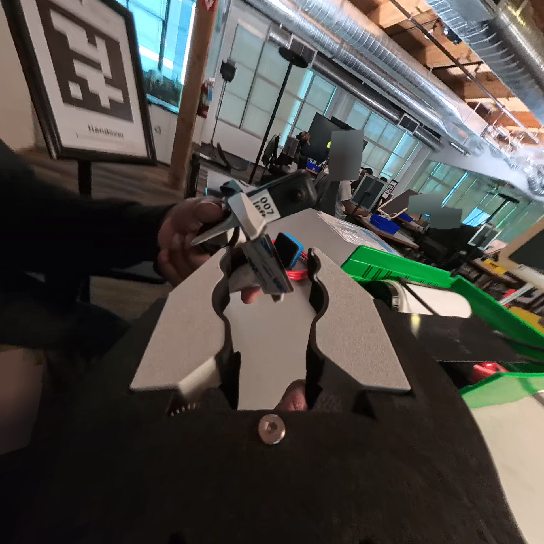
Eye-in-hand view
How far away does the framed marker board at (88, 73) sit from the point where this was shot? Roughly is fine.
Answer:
17 in
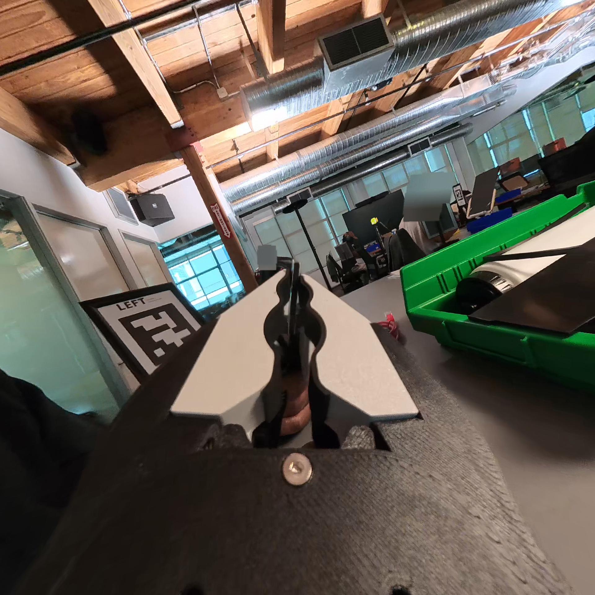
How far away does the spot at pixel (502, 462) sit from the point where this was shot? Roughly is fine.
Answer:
6 in
